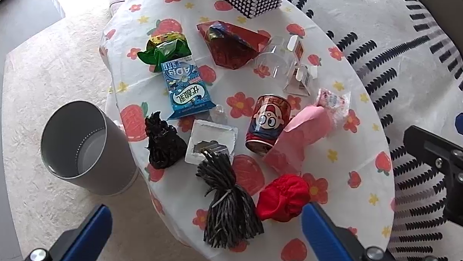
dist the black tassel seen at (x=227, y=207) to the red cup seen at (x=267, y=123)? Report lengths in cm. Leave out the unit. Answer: 14.5
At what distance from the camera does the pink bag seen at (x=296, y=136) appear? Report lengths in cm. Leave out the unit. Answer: 36.0
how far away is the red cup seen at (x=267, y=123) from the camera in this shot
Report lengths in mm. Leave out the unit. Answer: 362
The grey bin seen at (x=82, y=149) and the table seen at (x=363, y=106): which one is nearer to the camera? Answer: table
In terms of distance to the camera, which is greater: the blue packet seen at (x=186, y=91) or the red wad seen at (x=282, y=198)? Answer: blue packet
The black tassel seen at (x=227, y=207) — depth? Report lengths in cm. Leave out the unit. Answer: 34.6
